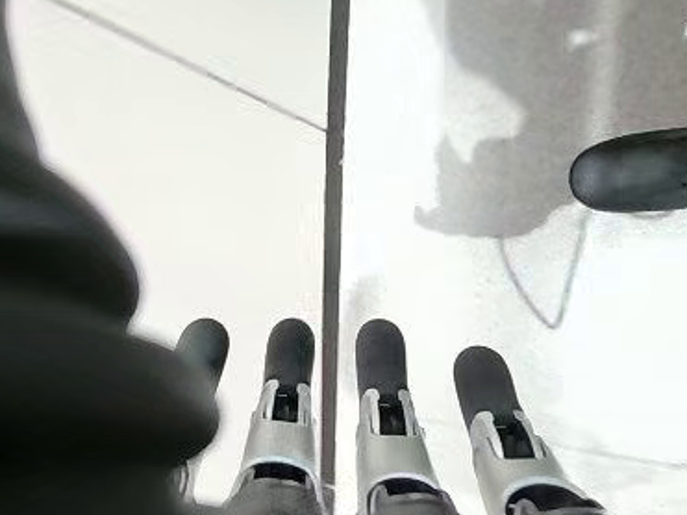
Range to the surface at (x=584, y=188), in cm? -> ~53.1 cm
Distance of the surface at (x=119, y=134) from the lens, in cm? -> ~30.6 cm
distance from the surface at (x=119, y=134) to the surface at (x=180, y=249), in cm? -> ~8.1 cm
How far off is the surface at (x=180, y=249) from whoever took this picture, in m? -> ~0.353 m
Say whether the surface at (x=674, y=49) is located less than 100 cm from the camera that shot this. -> yes
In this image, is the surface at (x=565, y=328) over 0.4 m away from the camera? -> yes
